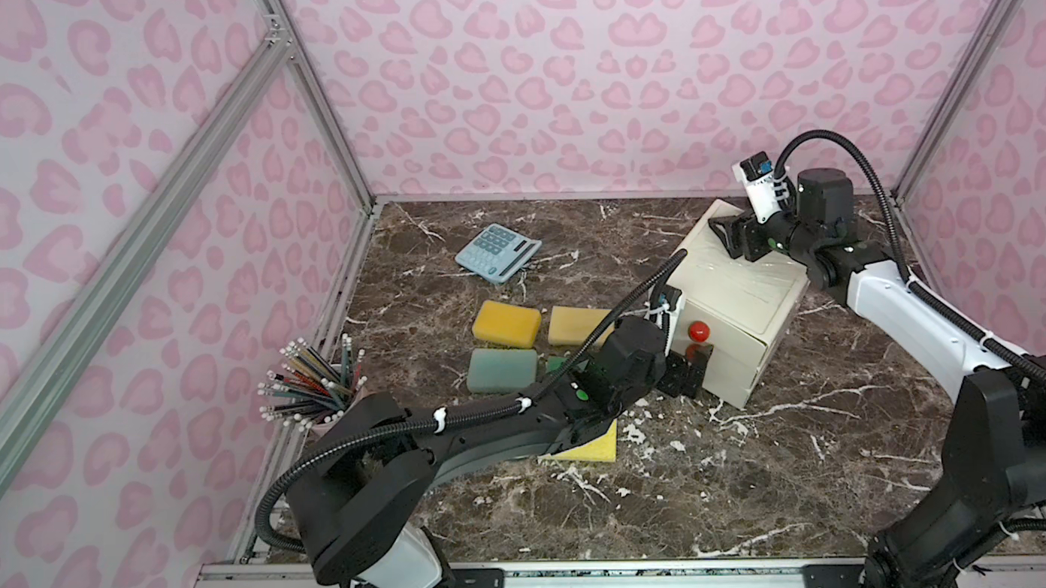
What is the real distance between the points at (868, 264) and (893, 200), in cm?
72.3
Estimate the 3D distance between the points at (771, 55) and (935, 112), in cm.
36.4
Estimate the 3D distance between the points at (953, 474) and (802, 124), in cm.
78.7
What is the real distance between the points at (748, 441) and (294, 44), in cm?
100.2
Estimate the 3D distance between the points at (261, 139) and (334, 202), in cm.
25.7
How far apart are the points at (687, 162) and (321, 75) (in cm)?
73.5
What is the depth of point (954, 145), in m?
1.106
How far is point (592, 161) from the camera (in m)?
1.212
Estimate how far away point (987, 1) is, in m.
0.943
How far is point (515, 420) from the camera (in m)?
0.549
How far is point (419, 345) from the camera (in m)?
1.007
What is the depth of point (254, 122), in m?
0.921
